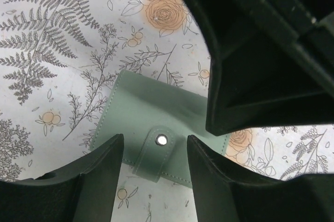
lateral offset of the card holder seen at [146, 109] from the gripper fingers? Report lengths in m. 0.008 m to the left
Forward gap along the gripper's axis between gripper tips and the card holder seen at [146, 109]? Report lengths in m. around 0.029 m
